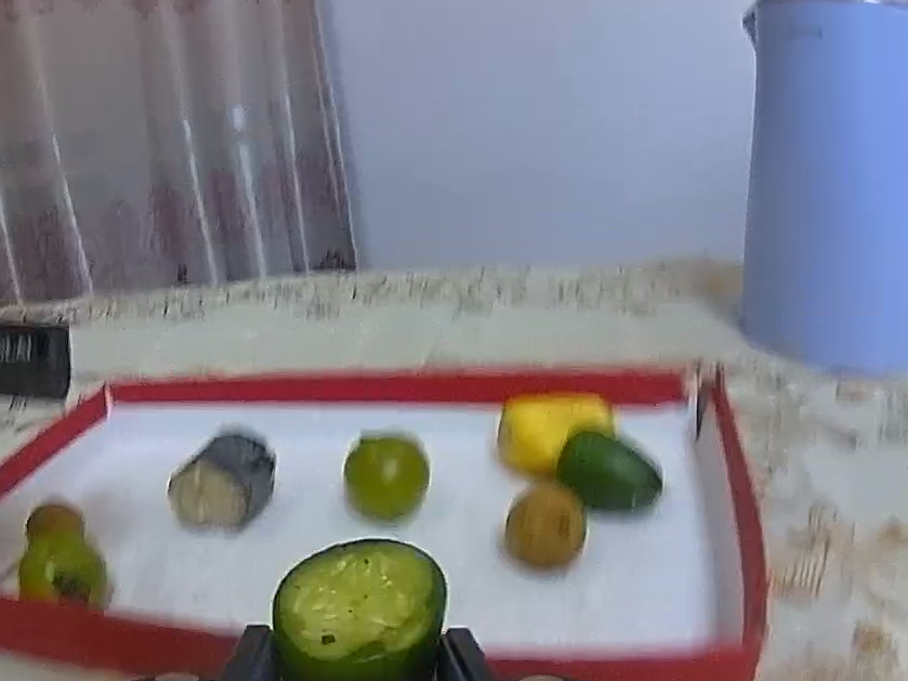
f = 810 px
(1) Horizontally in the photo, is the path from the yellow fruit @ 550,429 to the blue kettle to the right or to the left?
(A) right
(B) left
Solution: (A) right
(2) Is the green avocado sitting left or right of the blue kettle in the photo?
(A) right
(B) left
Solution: (B) left
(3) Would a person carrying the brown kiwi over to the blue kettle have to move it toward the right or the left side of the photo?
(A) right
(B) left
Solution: (A) right
